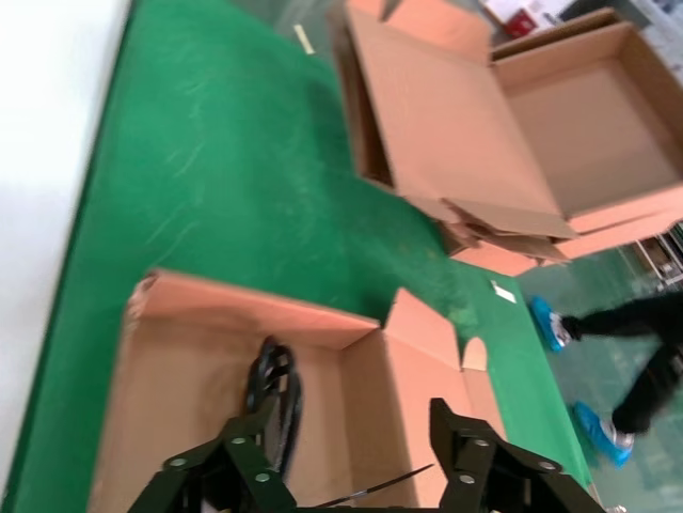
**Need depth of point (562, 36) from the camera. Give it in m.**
0.553 meters

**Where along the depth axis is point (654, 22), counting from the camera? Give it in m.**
5.717 meters

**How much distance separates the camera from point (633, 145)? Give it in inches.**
19.8 inches

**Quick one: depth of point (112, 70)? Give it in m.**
0.380 meters

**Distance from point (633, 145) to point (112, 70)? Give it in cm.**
57.8 centimeters

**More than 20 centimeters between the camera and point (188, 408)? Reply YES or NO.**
YES

